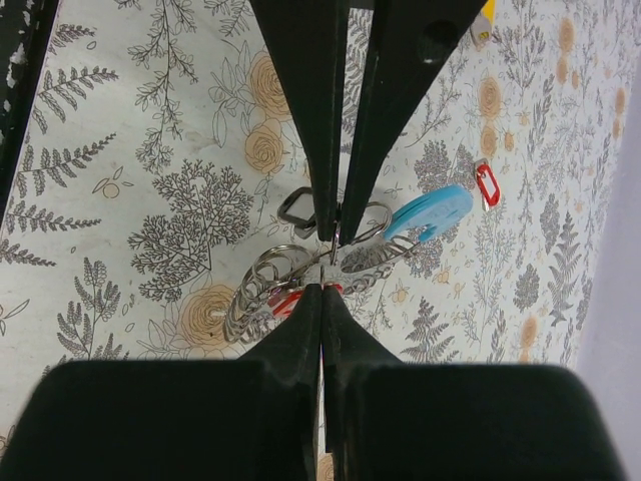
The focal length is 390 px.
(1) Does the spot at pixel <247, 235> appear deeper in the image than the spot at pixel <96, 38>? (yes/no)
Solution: yes
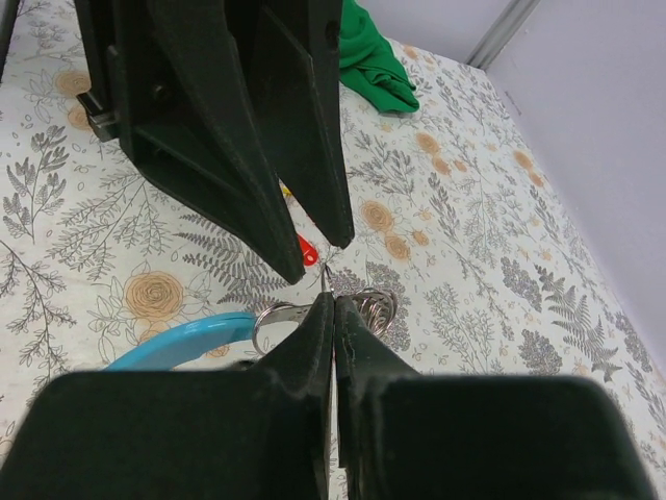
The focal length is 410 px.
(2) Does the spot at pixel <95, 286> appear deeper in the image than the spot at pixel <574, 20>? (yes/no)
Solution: no
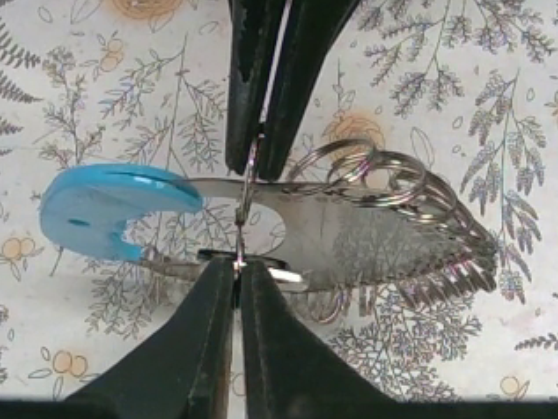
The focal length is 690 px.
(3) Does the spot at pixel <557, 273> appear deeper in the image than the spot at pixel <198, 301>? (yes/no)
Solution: yes
